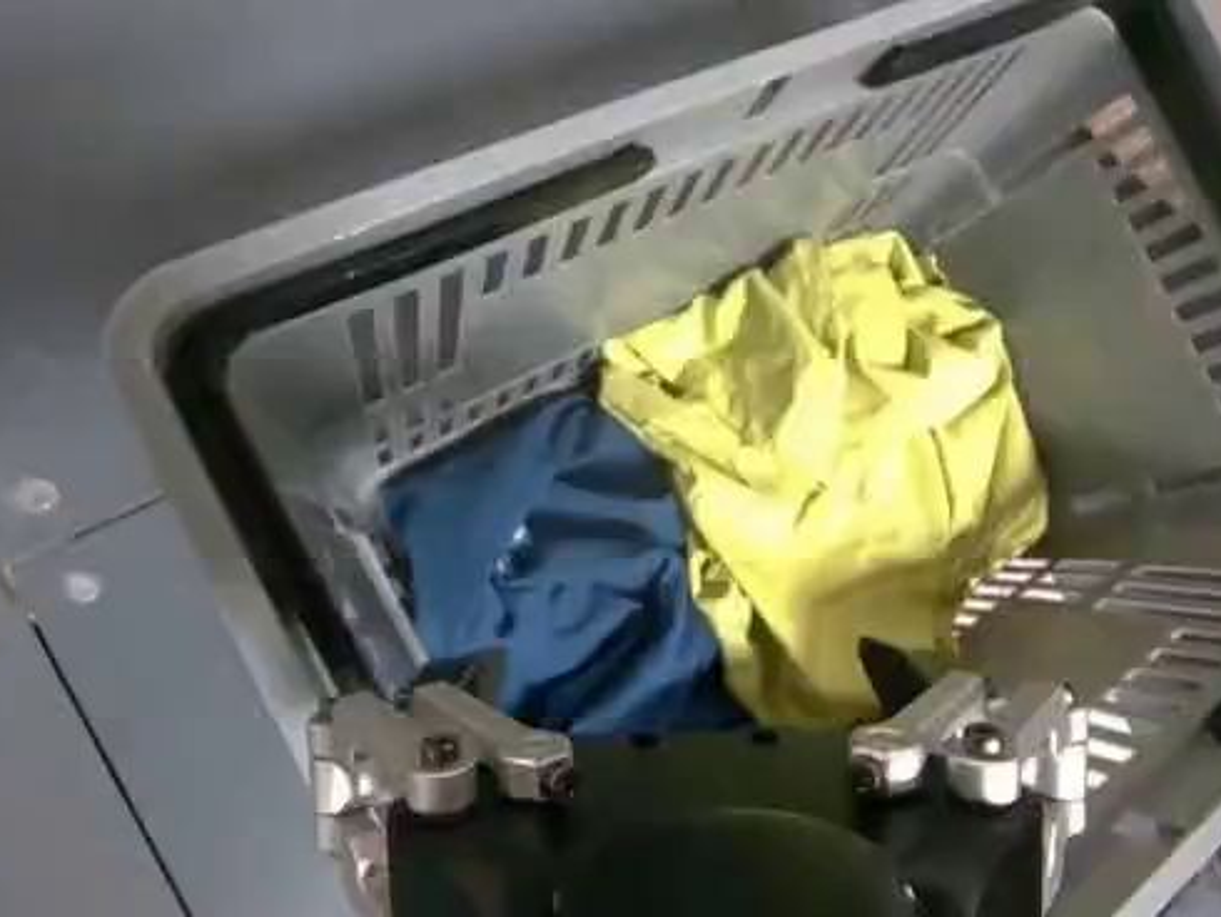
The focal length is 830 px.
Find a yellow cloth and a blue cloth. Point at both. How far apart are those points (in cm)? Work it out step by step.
Yellow cloth: pixel (821, 399), depth ~ 39.9 cm
Blue cloth: pixel (534, 524), depth ~ 40.1 cm
Gap across the image ~ 15.1 cm
Depth gap = 40.1 - 39.9 = 0.2 cm
Distance = sqrt(gap across the image**2 + depth gap**2) = sqrt(15.1**2 + 0.2**2) = 15.1 cm
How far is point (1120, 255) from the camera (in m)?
0.40
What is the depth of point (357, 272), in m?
0.23
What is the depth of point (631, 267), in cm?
34.5
